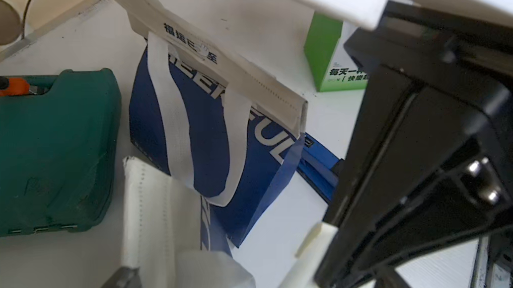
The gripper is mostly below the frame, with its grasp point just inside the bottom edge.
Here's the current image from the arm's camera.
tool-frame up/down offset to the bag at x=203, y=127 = Down: 9.0 cm.
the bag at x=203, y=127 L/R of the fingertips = Left.
